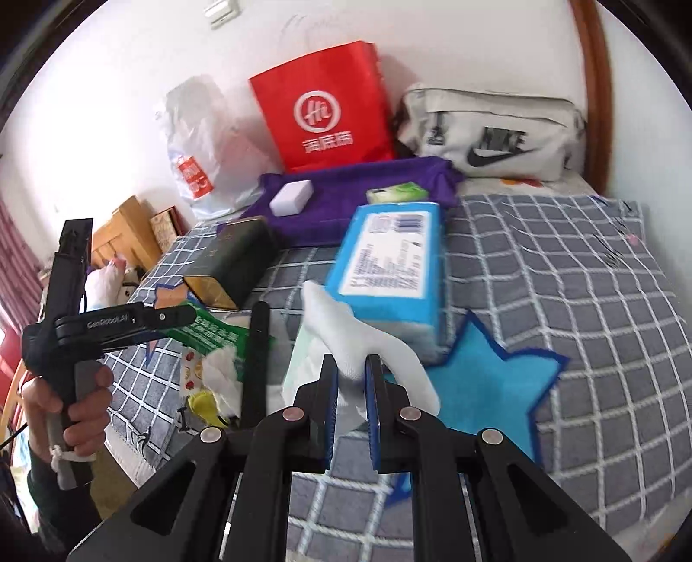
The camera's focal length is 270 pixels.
> From the camera, how far is the spot at (x=303, y=363)? Answer in a sentence.
I'd say 15.0 centimetres.
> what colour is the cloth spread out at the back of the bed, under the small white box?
deep purple
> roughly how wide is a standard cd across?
about 12 cm
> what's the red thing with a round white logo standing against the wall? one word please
bag
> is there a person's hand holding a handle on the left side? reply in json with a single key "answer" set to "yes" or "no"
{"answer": "yes"}
> The white sock at (x=346, y=329) is how far from the spot at (x=303, y=363)? Tell me briefly.
Somewhere around 3.6 centimetres.
> From where the camera stands, is the white sock at (x=346, y=329) or the point at (x=296, y=452) closer? Answer in a sentence.
It's the point at (x=296, y=452).
